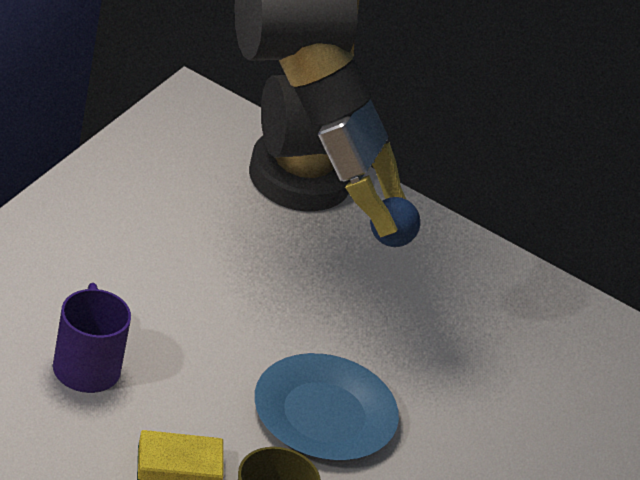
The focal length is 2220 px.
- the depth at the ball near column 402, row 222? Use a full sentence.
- The depth of the ball near column 402, row 222 is 2.47m.
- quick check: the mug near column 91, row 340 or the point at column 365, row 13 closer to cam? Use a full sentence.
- Looking at the mug near column 91, row 340 and the point at column 365, row 13, what sits nearer the lens is the mug near column 91, row 340.
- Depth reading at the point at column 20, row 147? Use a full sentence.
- The point at column 20, row 147 lies at roughly 2.98m from the camera.
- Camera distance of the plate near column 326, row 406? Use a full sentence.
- The range from the camera to the plate near column 326, row 406 is 2.51m.
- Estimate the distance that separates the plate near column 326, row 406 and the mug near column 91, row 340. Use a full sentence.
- The Euclidean distance from the plate near column 326, row 406 to the mug near column 91, row 340 measures 0.29m.
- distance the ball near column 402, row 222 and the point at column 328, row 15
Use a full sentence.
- From the ball near column 402, row 222 to the point at column 328, row 15 it is 0.25m.
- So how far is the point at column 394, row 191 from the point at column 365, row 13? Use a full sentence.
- Between the point at column 394, row 191 and the point at column 365, row 13, the distance is 1.89m.
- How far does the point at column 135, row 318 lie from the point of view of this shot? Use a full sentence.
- The z-distance from the camera to the point at column 135, row 318 is 2.56m.
